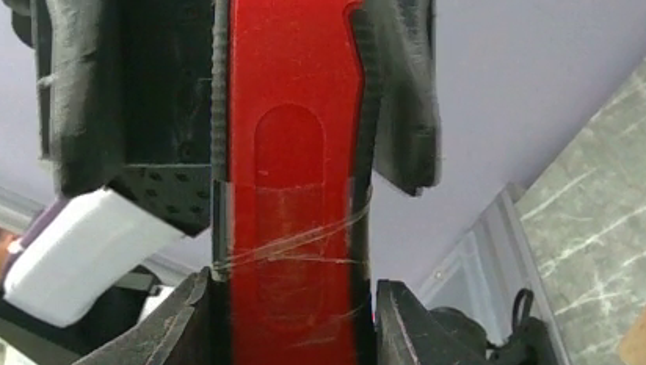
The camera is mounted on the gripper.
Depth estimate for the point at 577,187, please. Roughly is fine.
Its depth is about 65 centimetres.
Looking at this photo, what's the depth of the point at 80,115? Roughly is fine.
Somewhere near 13 centimetres.
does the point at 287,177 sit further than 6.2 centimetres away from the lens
yep
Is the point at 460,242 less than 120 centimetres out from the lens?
yep
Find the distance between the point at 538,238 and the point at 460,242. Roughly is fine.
Best guess: 14 centimetres.
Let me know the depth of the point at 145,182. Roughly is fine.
Close to 34 centimetres.
